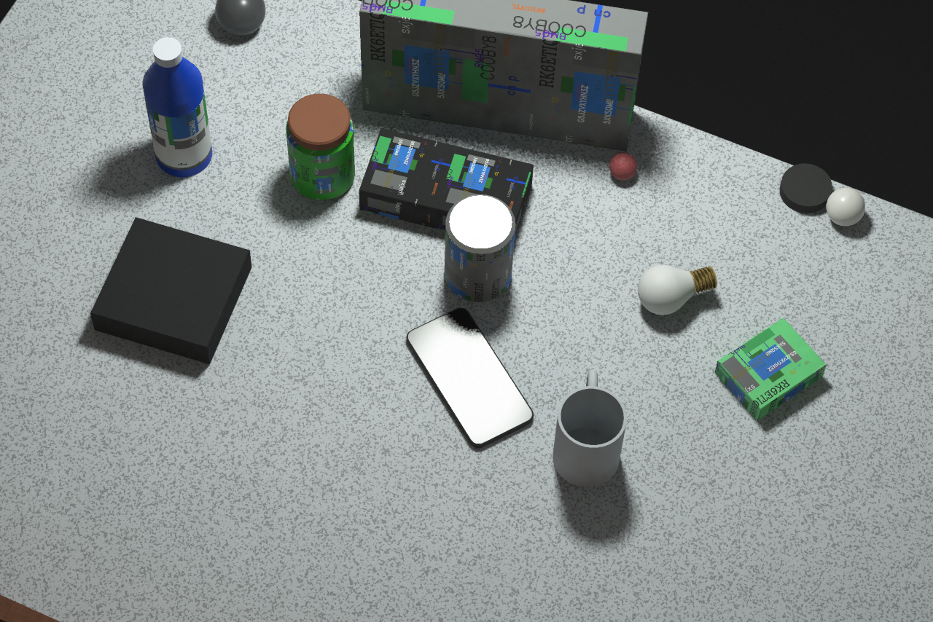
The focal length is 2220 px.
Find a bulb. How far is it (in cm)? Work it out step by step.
Pixel: (673, 287)
Edges: (638, 289), (708, 289)
Size in the image = 708 − 638 = 70 px
True size ≈ 7.9 cm
Depth = focal length × true size ÷ size in the image = 2220 × 7.9 ÷ 70 = 250.5 cm
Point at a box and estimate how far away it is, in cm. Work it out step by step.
Pixel: (506, 65)
Edges: (360, 39), (637, 81)
Size in the image = √((637 − 360)² + (81 − 39)²) = 280 px
True size ≈ 30.5 cm
Depth = focal length × true size ÷ size in the image = 2220 × 30.5 ÷ 280 = 241.8 cm
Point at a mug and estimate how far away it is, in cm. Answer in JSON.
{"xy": [589, 434], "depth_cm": 233.8}
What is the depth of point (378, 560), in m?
2.266
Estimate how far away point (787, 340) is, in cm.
237.3
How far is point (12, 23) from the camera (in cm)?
259.3
